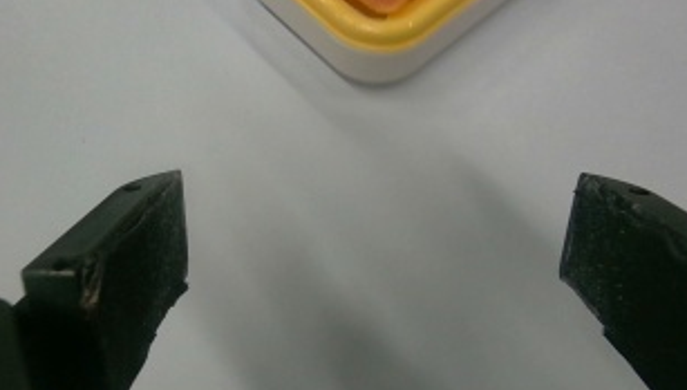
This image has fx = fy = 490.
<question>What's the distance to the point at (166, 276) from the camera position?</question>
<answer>approximately 3.4in</answer>
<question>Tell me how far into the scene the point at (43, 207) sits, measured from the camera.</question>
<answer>approximately 6.9in</answer>
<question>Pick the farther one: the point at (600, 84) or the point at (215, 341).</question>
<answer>the point at (600, 84)</answer>
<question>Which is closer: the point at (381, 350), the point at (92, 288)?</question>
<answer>the point at (92, 288)</answer>
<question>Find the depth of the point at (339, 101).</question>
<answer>approximately 7.6in</answer>
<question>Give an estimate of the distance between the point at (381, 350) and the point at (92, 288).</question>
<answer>approximately 4.4in</answer>
